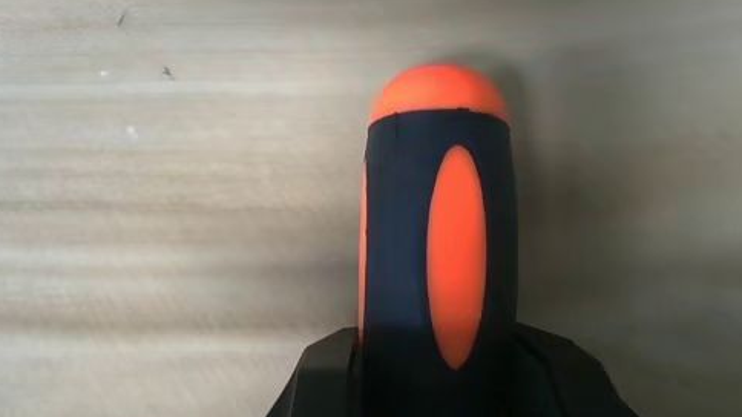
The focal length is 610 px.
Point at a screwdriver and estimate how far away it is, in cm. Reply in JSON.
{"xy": [439, 186], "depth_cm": 8.4}
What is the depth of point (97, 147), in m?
0.118
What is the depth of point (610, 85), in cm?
10.9
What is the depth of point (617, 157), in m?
0.107
